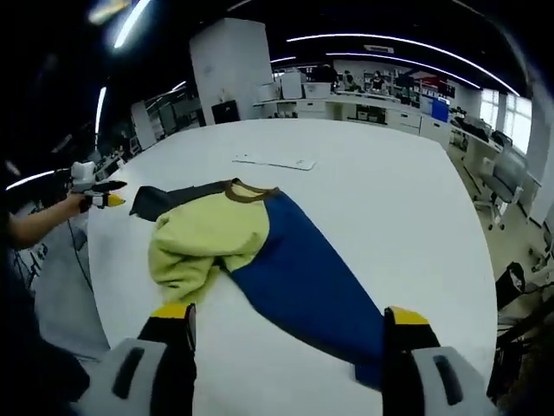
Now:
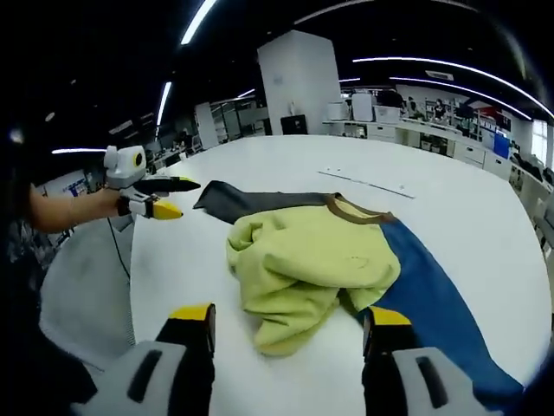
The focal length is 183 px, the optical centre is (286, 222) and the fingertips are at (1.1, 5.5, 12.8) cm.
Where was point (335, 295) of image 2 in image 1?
[212, 263]
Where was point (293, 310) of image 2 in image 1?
[182, 277]
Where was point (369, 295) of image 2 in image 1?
[240, 260]
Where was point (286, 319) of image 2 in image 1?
[178, 284]
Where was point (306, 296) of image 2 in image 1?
[189, 266]
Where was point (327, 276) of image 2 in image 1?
[202, 248]
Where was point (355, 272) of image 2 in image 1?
[226, 243]
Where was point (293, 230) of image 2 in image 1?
[186, 217]
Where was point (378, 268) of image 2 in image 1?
[245, 236]
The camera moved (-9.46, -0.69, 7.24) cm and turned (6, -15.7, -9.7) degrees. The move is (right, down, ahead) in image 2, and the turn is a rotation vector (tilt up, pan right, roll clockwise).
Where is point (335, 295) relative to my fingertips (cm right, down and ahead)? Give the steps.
Match in image 1: (212, 263)
Lens distortion: too large to triangulate
Depth by eye ≈ 16.7 cm
Right of the camera ≈ 4.9 cm
Down from the camera ≈ 7.3 cm
From the fingertips = (right, down, depth) − fingertips = (4.9, 7.3, 16.7) − (1.1, 5.5, 12.8) = (3.8, 1.8, 3.9) cm
Between the fingers? no
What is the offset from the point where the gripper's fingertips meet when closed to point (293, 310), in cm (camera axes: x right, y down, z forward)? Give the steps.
Match in image 1: (182, 277)
Lens distortion: too large to triangulate
Depth by eye ≈ 15.4 cm
Right of the camera ≈ 0.6 cm
Down from the camera ≈ 8.1 cm
From the fingertips = (right, down, depth) − fingertips = (0.6, 8.1, 15.4) − (1.1, 5.5, 12.8) = (-0.5, 2.6, 2.6) cm
Between the fingers? no
